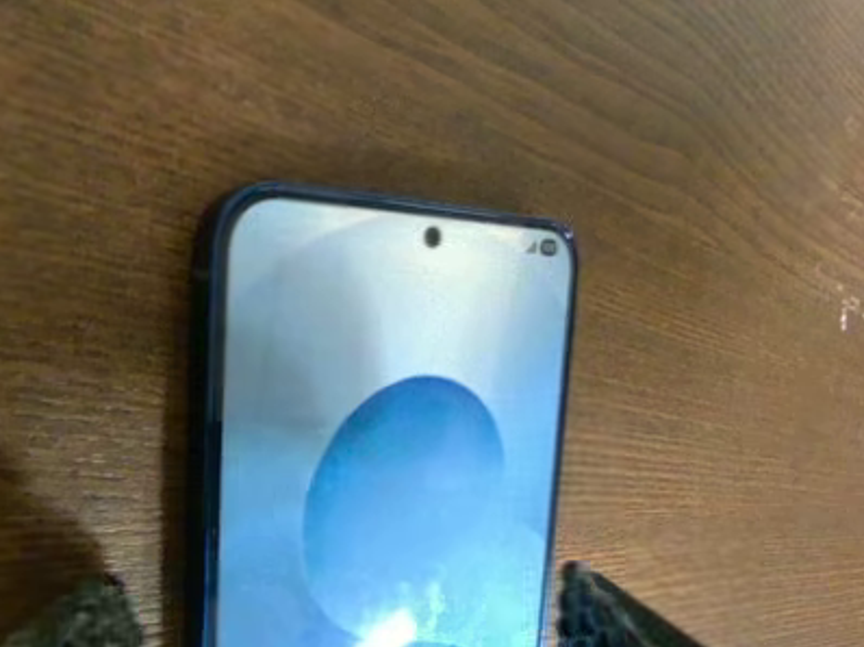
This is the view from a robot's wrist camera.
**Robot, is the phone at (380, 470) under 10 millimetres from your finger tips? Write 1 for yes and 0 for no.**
0

